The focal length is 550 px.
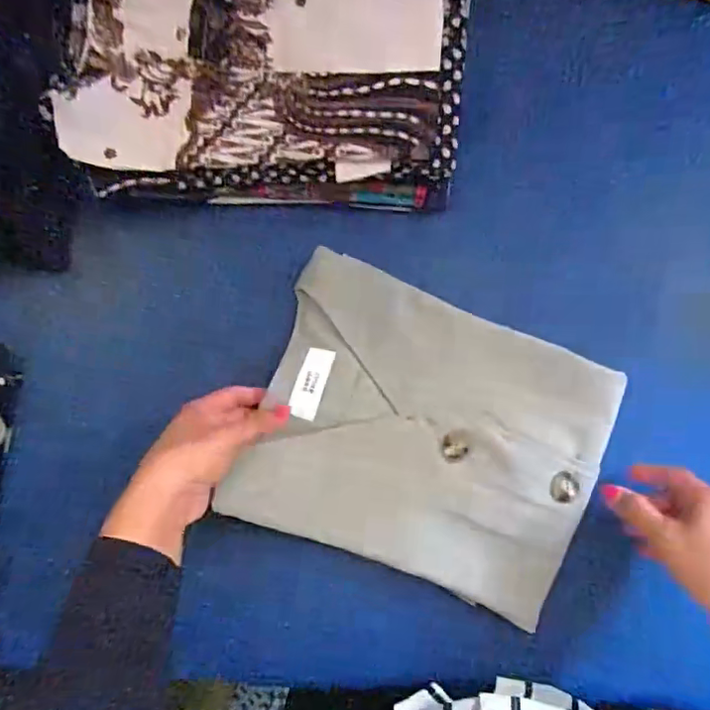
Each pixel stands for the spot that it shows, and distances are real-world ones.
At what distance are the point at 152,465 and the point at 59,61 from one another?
1.129 feet

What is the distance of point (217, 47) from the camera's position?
1.577 ft

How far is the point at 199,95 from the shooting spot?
0.484 meters

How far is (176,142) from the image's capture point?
19.20 inches

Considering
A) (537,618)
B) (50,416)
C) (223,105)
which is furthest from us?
(50,416)

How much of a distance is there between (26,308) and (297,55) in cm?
31.0

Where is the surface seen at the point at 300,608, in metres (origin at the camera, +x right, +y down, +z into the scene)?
(-0.041, 0.201, 0.427)

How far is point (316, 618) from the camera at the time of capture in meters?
0.427

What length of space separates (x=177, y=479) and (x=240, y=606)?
4.31 inches

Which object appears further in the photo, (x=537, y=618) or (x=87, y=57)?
(x=87, y=57)

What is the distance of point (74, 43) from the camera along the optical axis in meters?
0.493

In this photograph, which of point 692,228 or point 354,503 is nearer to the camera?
point 354,503

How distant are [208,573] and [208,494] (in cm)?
5.8

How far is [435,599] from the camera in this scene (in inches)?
17.34

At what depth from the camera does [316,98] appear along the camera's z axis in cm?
46.0

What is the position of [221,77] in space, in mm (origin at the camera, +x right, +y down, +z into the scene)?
(-106, -224, 480)

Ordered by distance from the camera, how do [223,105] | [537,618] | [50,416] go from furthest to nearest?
[50,416] → [223,105] → [537,618]

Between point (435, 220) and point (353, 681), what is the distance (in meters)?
0.415

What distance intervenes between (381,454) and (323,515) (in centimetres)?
6.9

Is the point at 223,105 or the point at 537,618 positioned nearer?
the point at 537,618

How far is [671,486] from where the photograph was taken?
0.396m

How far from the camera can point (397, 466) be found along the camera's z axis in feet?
1.515

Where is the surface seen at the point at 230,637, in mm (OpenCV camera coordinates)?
(-91, 210, 403)
